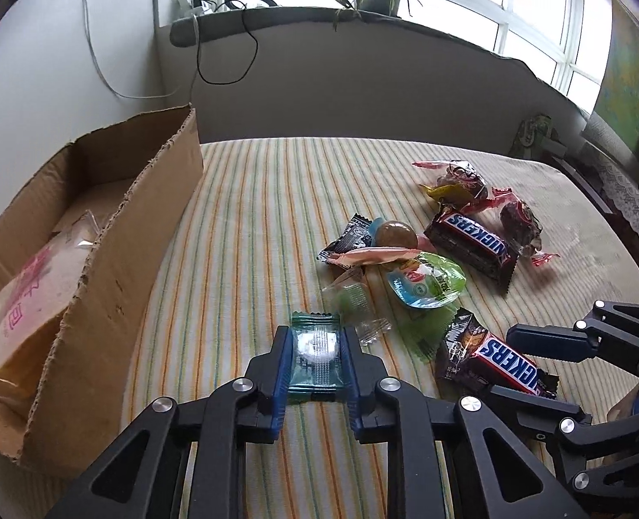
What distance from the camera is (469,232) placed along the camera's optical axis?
161mm

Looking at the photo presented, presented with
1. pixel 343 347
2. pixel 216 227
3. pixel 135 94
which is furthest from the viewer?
pixel 135 94

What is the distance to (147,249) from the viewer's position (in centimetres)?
12.3

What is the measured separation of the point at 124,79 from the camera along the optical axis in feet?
1.017

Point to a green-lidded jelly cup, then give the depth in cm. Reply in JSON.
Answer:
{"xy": [425, 281], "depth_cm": 13.1}

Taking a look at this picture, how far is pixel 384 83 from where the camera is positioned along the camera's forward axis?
0.551 m

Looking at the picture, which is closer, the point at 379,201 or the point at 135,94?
the point at 379,201

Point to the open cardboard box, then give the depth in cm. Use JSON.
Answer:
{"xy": [105, 246], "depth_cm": 7.9}

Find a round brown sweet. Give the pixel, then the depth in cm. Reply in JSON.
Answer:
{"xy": [395, 233], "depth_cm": 15.7}

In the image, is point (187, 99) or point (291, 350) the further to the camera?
point (187, 99)

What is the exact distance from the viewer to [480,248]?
6.13 inches

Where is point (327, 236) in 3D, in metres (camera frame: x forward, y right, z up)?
(0.174, 0.006, 0.015)

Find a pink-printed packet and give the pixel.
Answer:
(27, 307)

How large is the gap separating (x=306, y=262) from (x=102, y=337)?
0.117m

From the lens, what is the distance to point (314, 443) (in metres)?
0.091

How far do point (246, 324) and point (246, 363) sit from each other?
0.021 m

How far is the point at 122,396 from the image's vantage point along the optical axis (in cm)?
8.9

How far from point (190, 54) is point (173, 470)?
0.702 metres

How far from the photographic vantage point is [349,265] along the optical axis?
141mm

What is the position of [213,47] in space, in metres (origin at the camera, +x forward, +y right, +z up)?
(0.430, -0.240, 0.486)

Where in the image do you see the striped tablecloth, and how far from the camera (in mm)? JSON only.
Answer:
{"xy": [243, 246], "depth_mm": 163}

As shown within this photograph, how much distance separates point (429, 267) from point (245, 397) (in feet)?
0.371

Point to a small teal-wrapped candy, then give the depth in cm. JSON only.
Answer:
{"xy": [315, 351], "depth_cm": 11.4}
